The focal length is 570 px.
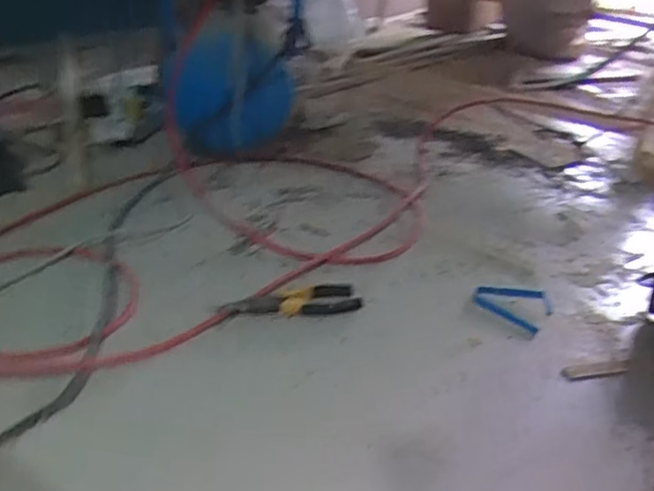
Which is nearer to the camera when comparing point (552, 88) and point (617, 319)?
point (617, 319)

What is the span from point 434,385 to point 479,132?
979 millimetres

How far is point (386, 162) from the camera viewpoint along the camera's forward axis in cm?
125.4

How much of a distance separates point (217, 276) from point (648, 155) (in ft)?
3.27

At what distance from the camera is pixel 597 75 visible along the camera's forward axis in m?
2.13

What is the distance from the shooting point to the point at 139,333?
29.99 inches

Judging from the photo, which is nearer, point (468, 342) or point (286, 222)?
point (468, 342)

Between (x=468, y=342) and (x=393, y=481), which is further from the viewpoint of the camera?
(x=468, y=342)

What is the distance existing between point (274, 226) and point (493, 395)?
0.45 meters

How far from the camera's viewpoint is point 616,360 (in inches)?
28.29

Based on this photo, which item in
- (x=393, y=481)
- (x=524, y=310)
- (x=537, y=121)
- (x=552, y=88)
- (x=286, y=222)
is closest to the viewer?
(x=393, y=481)

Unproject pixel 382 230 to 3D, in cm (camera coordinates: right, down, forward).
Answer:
(9.4, -2.6, 96.4)

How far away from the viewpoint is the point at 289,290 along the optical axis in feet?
2.49

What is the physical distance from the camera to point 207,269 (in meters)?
0.82

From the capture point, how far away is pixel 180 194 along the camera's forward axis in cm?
100.3

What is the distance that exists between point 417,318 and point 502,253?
0.27 meters

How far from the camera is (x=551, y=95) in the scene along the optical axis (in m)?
1.94

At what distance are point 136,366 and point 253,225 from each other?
372mm

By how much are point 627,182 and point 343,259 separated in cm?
74.2

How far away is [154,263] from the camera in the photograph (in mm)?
808

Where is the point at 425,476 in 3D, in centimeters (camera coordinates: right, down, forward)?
(9.4, 22.0, 54.5)

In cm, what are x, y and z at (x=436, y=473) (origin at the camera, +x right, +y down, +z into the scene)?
(10.4, 21.8, 54.6)

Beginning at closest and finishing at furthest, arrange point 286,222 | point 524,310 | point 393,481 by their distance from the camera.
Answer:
point 393,481
point 524,310
point 286,222
